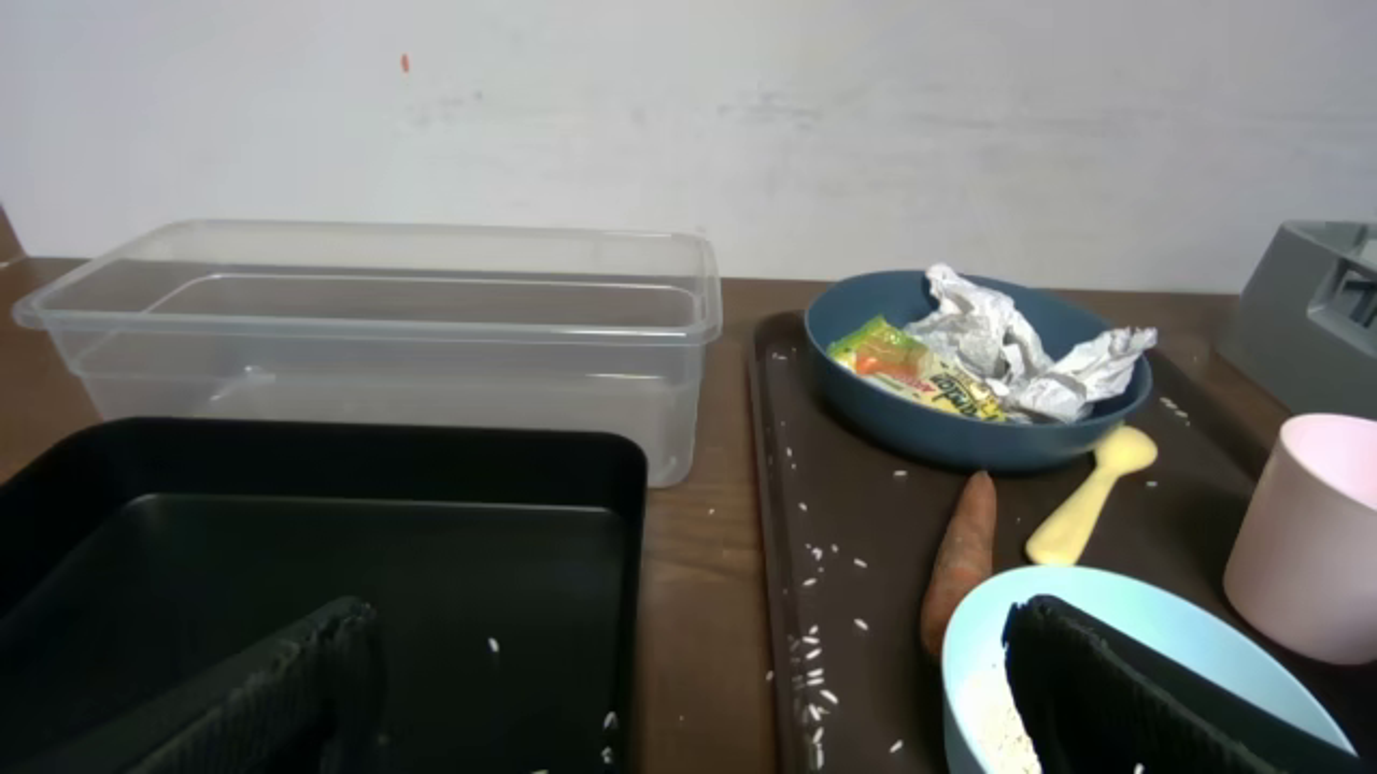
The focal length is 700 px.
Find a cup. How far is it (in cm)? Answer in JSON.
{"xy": [1302, 560], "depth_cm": 27.5}
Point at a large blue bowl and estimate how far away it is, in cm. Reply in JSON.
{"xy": [949, 439], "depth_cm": 36.5}
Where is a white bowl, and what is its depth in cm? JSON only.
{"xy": [1150, 613], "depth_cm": 25.6}
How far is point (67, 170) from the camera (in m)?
0.566
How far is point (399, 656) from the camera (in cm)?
27.4
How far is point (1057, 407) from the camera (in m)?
0.390
